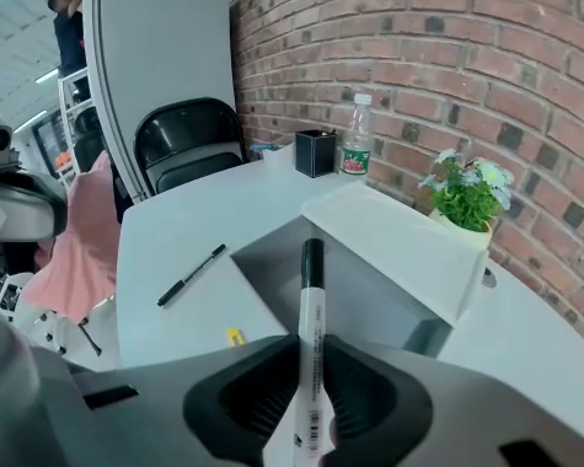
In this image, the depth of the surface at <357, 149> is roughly 36 centimetres.
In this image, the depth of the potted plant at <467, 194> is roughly 20 centimetres.
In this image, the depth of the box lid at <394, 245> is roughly 21 centimetres.
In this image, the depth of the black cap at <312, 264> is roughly 13 centimetres.
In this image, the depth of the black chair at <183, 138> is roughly 66 centimetres.
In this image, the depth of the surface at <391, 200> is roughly 28 centimetres.
